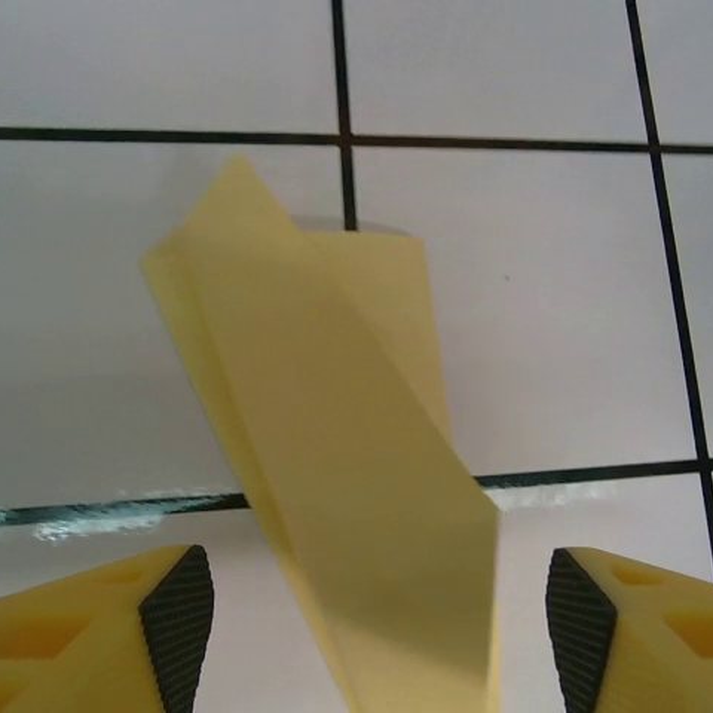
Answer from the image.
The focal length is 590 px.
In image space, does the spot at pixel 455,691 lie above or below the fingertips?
below
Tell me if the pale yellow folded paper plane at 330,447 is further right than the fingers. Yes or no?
no
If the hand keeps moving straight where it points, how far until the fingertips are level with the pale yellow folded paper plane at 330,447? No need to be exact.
58 millimetres
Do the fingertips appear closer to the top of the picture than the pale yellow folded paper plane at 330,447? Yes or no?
no
